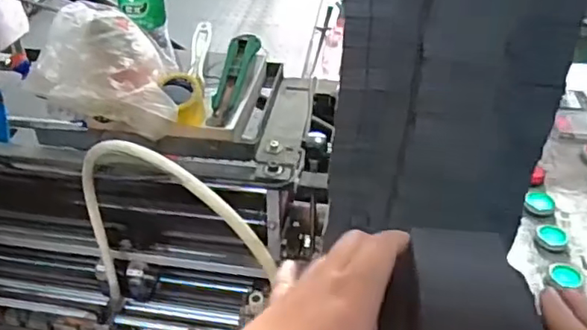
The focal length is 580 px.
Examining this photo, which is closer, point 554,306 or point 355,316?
point 355,316

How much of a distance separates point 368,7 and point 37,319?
73.8 cm

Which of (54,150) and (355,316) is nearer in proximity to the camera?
(355,316)

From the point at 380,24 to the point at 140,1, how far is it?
37.5 cm

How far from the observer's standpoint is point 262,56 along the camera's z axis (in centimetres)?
76.0

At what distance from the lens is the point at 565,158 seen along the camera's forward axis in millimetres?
695

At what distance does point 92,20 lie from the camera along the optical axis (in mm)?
615

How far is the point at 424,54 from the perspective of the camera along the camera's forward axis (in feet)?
1.195

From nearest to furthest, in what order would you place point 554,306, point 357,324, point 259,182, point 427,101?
point 357,324 < point 554,306 < point 427,101 < point 259,182

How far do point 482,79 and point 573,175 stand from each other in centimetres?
37.1

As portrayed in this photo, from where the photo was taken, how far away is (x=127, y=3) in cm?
67.4

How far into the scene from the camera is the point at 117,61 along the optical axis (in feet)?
2.018

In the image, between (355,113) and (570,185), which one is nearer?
(355,113)

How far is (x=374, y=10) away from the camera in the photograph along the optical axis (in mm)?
402

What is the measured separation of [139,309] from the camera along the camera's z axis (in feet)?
2.685

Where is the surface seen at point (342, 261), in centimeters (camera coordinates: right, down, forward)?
(2.5, 4.9, 30.5)

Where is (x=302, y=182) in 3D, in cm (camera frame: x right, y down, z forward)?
(0.9, 1.9, 65.5)

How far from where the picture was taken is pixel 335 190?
0.495 meters

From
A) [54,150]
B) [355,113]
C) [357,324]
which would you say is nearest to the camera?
[357,324]

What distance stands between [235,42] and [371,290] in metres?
0.542

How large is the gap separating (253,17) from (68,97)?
3.076 feet

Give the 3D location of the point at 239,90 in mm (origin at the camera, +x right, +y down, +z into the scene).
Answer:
(-70, -95, 727)

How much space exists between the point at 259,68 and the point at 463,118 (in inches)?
16.25
